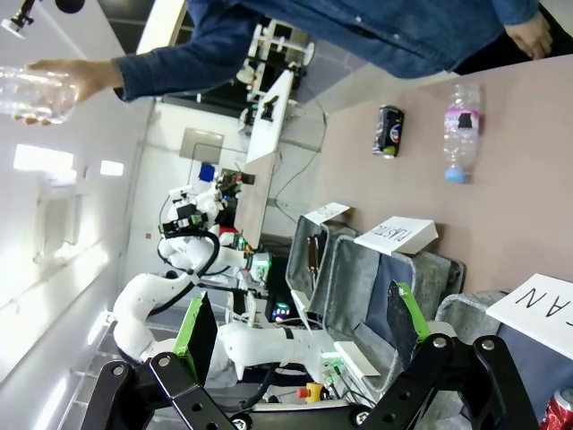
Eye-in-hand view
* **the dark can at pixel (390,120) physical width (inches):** 2.2
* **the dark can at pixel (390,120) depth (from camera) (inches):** 25.5
